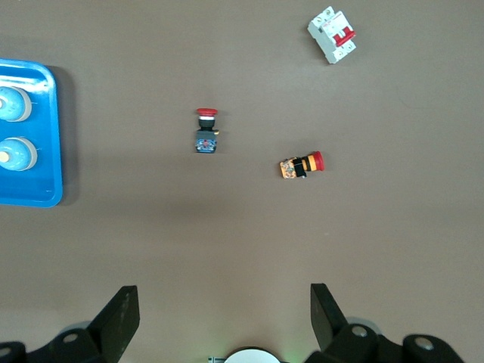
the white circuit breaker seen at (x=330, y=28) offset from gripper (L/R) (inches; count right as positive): 6
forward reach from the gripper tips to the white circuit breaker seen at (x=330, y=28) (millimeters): 314
